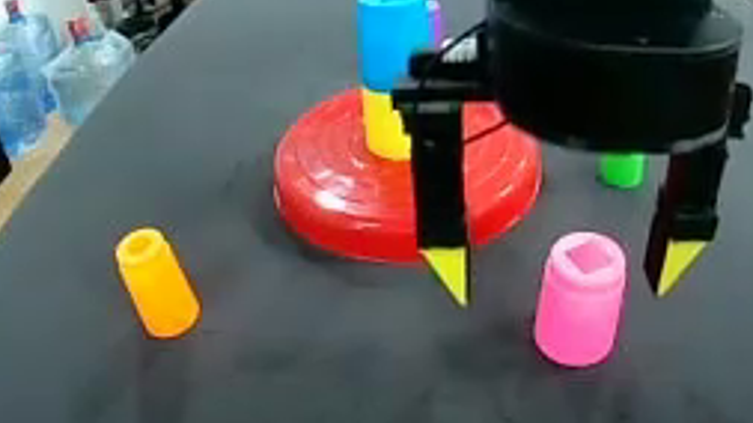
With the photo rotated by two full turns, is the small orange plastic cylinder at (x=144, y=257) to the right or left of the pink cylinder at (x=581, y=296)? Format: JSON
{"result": "left"}
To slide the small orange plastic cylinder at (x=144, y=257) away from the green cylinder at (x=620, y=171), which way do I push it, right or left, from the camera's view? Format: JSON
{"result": "left"}
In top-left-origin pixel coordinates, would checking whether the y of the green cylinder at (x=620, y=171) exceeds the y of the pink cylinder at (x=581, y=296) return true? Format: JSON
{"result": "no"}
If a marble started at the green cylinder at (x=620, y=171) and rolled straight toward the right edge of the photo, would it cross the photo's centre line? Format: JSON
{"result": "no"}
